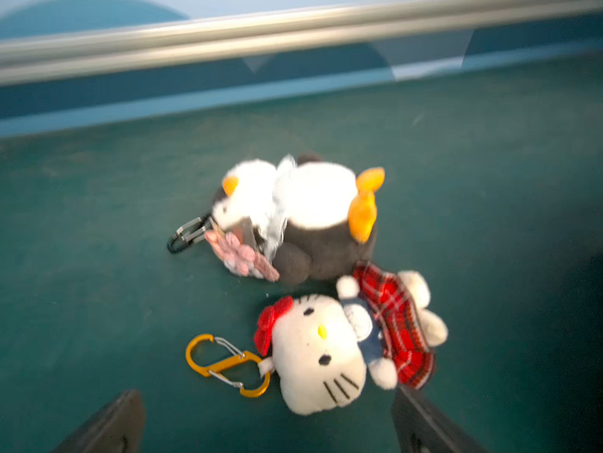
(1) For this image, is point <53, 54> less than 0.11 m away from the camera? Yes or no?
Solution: no
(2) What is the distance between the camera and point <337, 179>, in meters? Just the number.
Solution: 0.157
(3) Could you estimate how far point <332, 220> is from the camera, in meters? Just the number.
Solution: 0.150
